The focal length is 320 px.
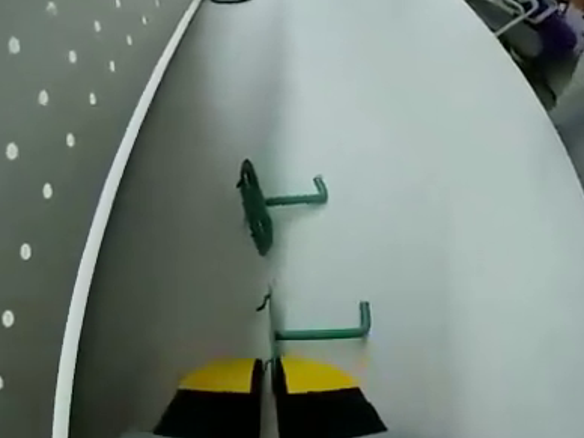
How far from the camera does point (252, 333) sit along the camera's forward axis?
0.13 metres

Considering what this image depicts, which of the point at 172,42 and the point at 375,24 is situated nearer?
the point at 172,42

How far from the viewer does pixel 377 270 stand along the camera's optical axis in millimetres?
147

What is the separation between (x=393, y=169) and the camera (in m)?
0.18

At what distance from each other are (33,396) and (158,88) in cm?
20.0

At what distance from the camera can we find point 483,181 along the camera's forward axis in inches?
7.07

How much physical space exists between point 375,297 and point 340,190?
5.8 centimetres

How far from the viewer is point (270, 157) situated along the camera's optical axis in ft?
0.56

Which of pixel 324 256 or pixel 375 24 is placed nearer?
pixel 324 256

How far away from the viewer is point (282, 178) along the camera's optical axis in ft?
0.55

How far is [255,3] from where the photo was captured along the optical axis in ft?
0.86

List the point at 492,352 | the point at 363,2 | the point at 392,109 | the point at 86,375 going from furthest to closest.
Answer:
1. the point at 363,2
2. the point at 392,109
3. the point at 492,352
4. the point at 86,375

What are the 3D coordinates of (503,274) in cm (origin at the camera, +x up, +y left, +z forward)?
(-3.2, -12.2, 15.1)

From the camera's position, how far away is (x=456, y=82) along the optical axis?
0.746 feet

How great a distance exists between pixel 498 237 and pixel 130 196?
21.2 centimetres

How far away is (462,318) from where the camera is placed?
0.14 metres

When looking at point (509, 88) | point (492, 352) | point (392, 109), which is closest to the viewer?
point (492, 352)

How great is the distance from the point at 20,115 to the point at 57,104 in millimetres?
23

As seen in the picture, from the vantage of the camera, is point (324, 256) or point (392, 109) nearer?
point (324, 256)

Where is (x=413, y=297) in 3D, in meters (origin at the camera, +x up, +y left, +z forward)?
(-0.038, -0.059, 0.142)

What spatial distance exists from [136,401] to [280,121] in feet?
0.55

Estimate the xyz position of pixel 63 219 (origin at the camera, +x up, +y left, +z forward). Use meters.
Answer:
(-0.001, 0.095, 0.109)

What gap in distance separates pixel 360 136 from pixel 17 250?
0.601 ft
